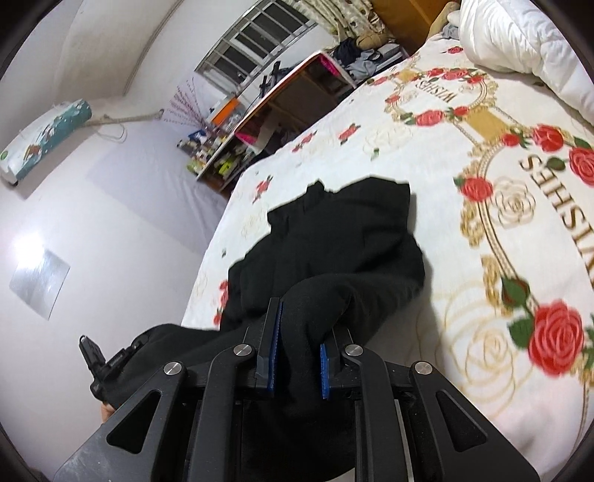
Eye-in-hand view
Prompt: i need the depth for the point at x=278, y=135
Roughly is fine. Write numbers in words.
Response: one hundred eighty-one centimetres

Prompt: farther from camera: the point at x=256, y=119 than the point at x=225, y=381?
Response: yes

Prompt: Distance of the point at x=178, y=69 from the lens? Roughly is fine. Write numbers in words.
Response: one hundred forty-one centimetres

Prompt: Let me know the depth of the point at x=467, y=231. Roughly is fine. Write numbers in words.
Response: twenty-nine centimetres

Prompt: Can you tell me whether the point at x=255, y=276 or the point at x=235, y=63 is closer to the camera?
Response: the point at x=255, y=276

